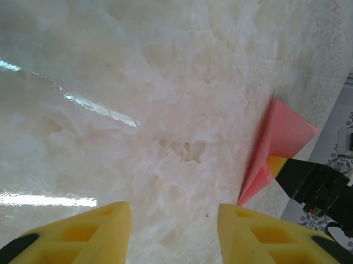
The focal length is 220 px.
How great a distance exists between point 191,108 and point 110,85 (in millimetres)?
90

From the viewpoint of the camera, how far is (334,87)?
60.4 cm

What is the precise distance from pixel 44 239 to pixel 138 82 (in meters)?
0.123

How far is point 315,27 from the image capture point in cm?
36.6

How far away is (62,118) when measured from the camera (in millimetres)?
134

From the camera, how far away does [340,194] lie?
27.1 centimetres

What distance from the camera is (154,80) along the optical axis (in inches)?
6.78

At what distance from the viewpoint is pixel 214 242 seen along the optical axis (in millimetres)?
371

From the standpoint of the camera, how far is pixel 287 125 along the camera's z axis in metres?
0.355

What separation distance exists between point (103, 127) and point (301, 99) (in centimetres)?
42.5

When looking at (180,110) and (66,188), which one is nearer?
(66,188)

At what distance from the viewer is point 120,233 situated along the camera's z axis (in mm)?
80

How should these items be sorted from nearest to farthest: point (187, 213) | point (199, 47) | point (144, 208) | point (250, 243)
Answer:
point (250, 243) → point (199, 47) → point (144, 208) → point (187, 213)

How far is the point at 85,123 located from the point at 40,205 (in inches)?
2.46

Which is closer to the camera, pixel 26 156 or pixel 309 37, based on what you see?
pixel 26 156

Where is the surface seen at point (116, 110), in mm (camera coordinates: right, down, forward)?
(-41, -17, 158)

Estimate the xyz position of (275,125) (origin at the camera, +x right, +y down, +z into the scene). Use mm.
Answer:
(165, -14, 347)
